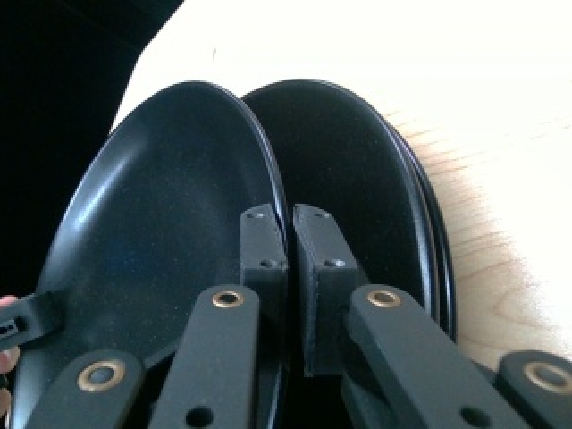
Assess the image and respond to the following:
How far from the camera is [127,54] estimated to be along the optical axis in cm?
112.2

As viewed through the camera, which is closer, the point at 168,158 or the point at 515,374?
the point at 515,374

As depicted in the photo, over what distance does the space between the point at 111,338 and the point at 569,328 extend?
18.3 cm

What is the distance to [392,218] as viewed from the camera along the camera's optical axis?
0.113 metres

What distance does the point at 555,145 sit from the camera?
119mm

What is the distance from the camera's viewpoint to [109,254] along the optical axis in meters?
0.209

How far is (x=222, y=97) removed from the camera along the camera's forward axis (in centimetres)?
16.0

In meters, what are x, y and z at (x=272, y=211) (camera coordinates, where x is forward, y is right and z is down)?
(0.103, -0.004, -0.001)

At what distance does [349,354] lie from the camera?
0.074 metres

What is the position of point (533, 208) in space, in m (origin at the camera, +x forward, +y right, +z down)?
(0.117, 0.070, -0.002)

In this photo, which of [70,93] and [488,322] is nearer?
[488,322]

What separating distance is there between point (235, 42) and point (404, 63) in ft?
0.696

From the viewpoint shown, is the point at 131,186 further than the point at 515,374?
Yes

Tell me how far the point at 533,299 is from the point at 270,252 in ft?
0.244

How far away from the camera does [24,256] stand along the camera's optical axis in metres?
1.033

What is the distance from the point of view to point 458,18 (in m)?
0.163

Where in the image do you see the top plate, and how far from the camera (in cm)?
[159, 242], 18.7 cm

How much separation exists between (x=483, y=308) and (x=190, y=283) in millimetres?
110
